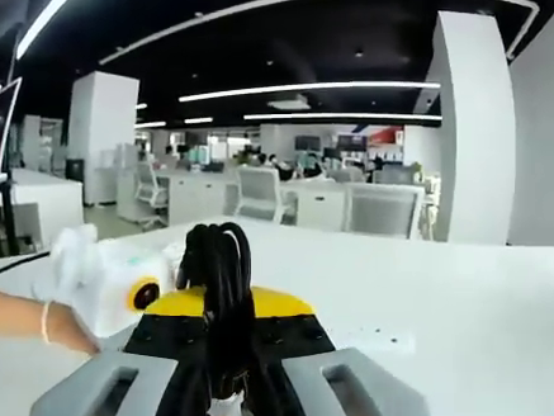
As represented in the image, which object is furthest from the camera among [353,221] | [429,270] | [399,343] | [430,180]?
[430,180]

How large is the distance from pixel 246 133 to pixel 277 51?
1.523 metres

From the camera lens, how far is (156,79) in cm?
418.5

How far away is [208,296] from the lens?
0.098m

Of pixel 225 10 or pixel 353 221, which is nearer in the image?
pixel 353 221

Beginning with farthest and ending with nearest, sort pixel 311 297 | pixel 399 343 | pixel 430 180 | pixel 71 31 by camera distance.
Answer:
pixel 430 180
pixel 71 31
pixel 311 297
pixel 399 343

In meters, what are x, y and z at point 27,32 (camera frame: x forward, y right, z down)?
(1.576, -2.921, -2.044)

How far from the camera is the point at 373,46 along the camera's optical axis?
9.768 feet

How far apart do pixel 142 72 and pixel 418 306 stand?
16.607 feet

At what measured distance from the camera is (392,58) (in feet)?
10.515

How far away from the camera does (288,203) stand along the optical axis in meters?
2.436

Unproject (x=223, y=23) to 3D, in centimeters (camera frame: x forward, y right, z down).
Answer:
(268.4, -58.0, -226.9)

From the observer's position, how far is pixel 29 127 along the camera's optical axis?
3344 millimetres

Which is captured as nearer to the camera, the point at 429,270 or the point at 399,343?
the point at 399,343

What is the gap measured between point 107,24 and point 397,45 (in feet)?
12.714

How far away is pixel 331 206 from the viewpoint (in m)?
2.208

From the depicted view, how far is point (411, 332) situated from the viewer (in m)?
0.358

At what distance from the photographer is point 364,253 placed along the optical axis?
0.765 m

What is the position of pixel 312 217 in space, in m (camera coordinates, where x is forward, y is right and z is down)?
(2.284, 0.305, 0.084)

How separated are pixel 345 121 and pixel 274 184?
304.2 cm

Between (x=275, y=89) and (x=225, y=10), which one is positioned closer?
(x=225, y=10)

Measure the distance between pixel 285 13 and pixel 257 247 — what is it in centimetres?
287.4

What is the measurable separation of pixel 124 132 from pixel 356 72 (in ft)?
13.028
